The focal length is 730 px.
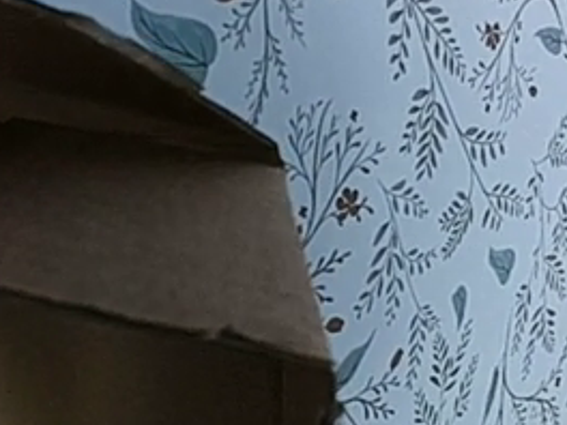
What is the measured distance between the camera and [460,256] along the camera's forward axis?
33.3 cm

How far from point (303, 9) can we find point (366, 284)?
112 mm

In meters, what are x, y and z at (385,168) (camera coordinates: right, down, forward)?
(0.039, -0.017, 0.282)

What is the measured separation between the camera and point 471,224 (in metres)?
0.334

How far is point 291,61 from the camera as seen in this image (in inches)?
9.29

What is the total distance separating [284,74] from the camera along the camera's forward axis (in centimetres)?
23.5

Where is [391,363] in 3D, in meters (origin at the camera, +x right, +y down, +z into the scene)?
(0.047, 0.066, 0.314)

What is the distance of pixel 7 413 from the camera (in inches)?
6.01

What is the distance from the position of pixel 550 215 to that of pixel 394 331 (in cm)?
14.1

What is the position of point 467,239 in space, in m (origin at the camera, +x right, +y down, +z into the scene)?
(0.086, 0.013, 0.335)

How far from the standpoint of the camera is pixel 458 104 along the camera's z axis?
1.009 feet

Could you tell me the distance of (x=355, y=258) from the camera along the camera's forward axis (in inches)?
11.05

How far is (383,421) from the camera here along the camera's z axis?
321 mm

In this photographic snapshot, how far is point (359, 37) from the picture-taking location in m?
0.256
